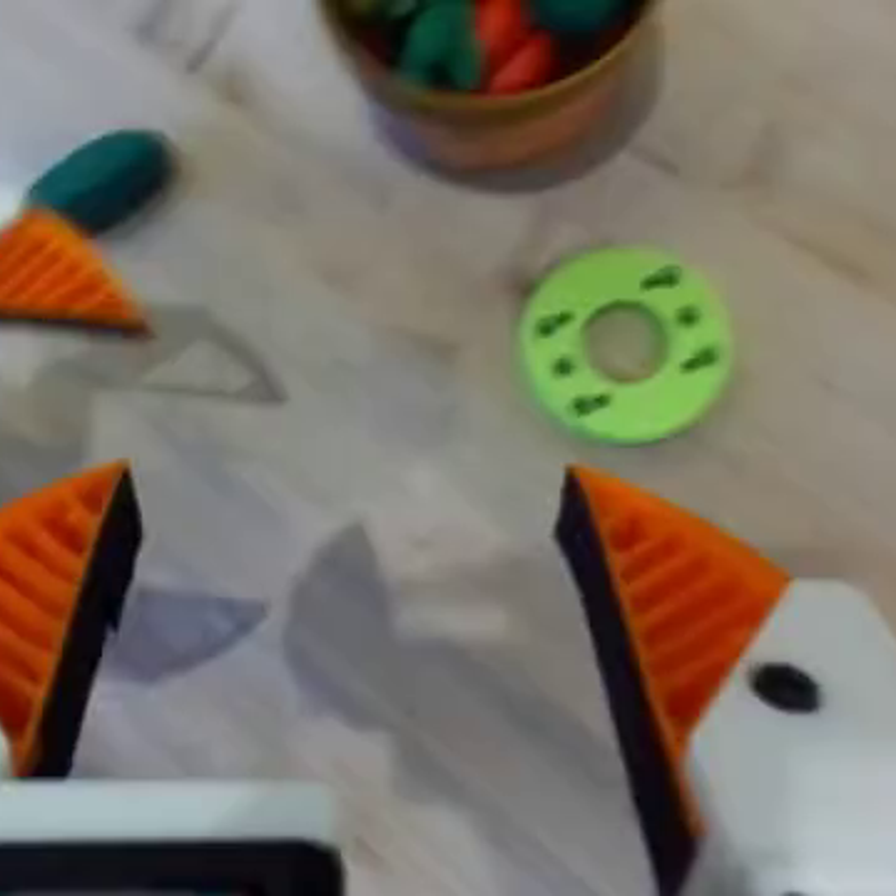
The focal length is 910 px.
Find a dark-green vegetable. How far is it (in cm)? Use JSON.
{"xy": [103, 172], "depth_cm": 43.0}
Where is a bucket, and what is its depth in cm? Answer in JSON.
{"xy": [494, 90], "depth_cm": 37.0}
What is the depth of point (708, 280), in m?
0.414
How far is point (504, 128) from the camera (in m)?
0.364
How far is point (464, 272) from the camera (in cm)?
43.1
